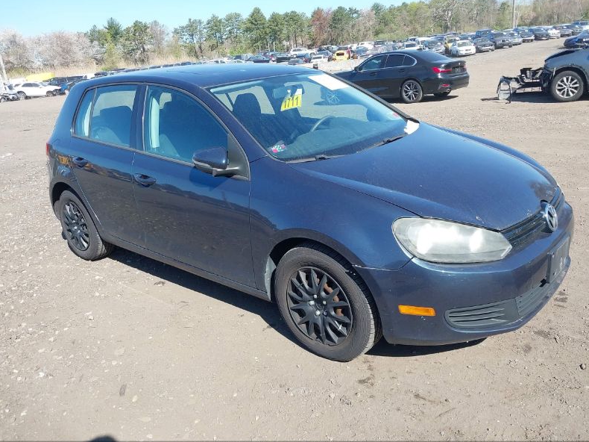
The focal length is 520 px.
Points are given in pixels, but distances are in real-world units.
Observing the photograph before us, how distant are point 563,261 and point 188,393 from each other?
2.47 meters

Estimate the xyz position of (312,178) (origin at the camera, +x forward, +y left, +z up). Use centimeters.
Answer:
(318, -11, 26)

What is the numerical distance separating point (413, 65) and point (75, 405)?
13.6m

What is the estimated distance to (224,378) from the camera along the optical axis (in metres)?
3.28

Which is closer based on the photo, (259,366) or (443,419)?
(443,419)

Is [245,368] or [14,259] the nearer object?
[245,368]

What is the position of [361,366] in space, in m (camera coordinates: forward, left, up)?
(3.24, -0.42, -0.90)

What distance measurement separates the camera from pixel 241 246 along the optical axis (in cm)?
348

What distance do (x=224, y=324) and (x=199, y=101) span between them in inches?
64.5

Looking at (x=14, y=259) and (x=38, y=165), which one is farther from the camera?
(x=38, y=165)

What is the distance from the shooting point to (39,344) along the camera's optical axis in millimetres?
3921

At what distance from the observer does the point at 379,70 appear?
15353mm

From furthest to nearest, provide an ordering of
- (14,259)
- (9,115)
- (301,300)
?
(9,115) > (14,259) > (301,300)

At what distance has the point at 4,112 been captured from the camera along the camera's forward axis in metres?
29.5

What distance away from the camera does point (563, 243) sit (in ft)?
10.5

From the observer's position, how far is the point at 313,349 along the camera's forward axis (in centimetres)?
335

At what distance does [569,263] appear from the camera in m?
3.45

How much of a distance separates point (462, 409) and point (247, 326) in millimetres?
1637

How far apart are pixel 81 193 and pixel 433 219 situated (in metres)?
3.40

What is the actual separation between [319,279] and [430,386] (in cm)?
88

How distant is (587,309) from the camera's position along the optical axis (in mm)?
3567

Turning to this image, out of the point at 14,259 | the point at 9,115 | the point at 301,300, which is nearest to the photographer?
the point at 301,300

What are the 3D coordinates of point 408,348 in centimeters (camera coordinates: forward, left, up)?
(338, -74, -82)
